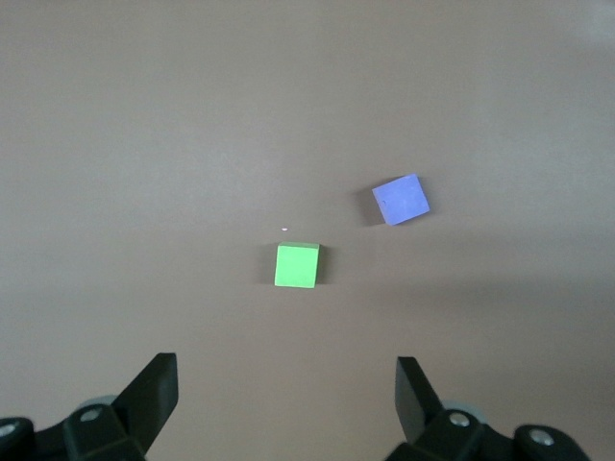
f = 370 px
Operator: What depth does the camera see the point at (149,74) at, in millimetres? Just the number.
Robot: 599
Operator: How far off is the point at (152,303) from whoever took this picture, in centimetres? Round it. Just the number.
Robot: 63
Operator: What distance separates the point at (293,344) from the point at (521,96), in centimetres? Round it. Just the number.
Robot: 53
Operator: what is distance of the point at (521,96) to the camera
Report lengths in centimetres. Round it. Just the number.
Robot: 57
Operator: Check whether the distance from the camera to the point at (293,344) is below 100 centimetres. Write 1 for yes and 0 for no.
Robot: 1
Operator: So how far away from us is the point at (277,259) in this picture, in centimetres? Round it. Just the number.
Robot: 55
